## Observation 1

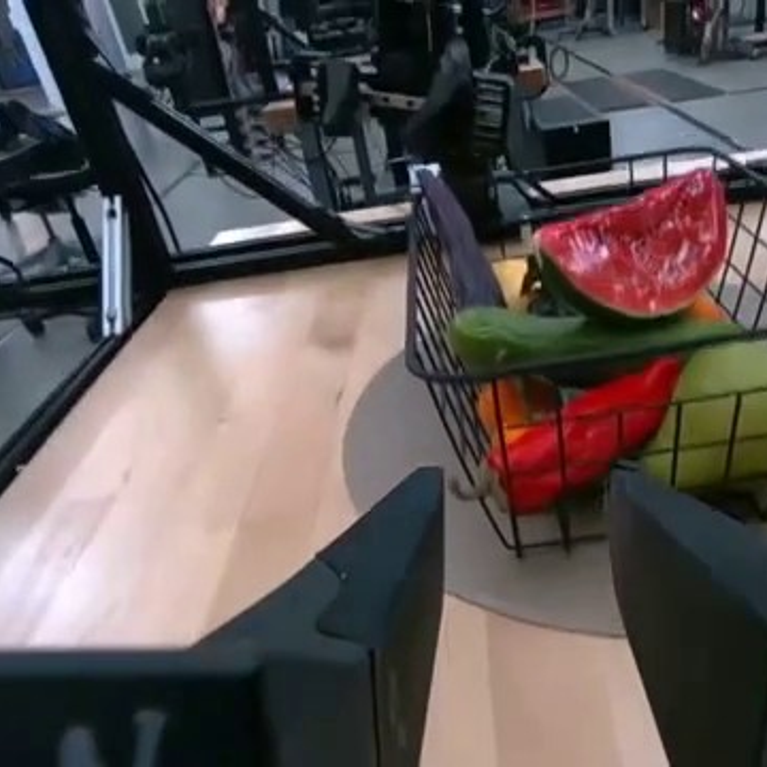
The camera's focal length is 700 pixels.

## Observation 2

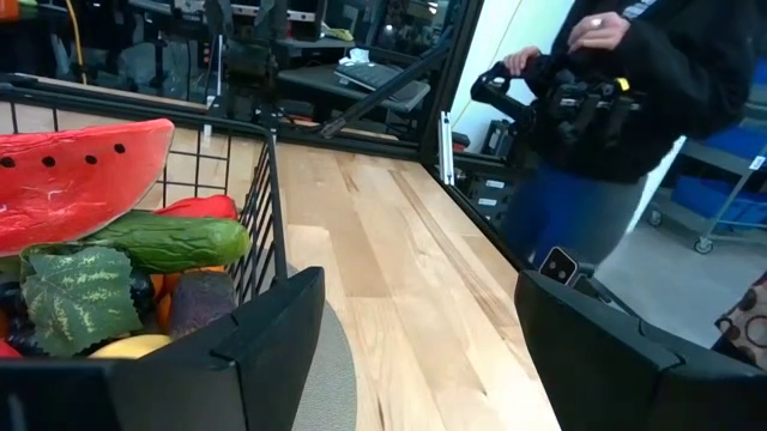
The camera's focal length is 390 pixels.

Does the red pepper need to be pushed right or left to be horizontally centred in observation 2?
Right
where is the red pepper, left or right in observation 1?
Right
